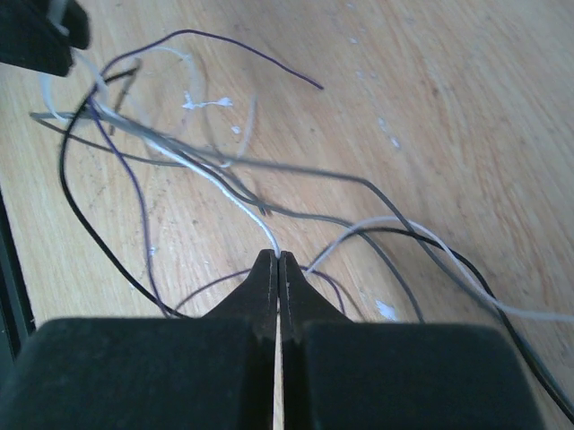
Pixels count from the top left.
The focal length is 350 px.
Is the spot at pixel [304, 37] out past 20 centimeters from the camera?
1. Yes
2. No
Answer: 1.
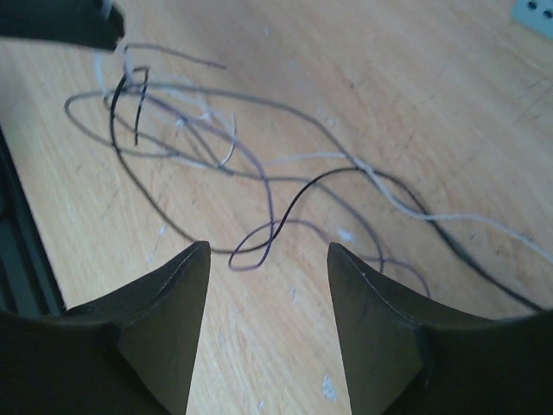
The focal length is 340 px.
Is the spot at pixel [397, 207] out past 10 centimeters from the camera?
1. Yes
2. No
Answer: 1.
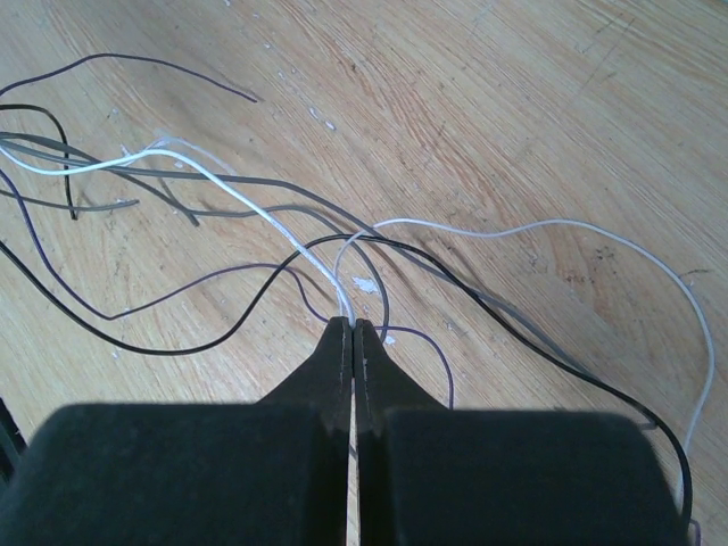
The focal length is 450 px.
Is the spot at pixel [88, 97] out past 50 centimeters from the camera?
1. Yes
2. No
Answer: 2.
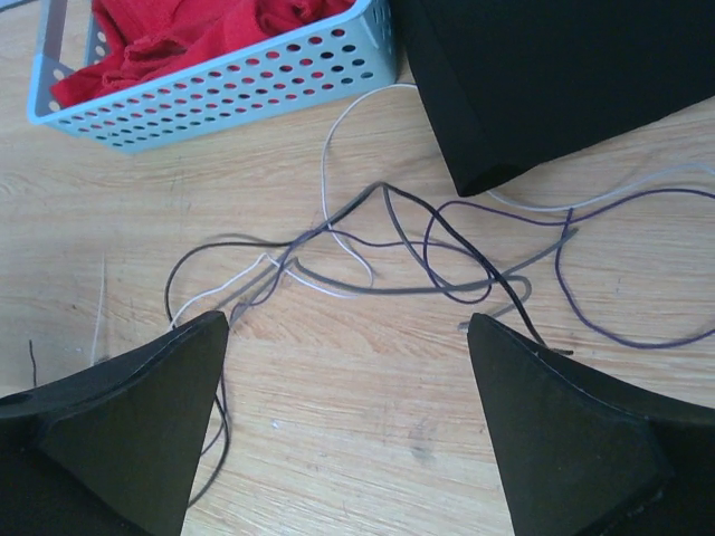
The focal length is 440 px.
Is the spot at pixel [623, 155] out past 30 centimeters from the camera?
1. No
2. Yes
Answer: 1.
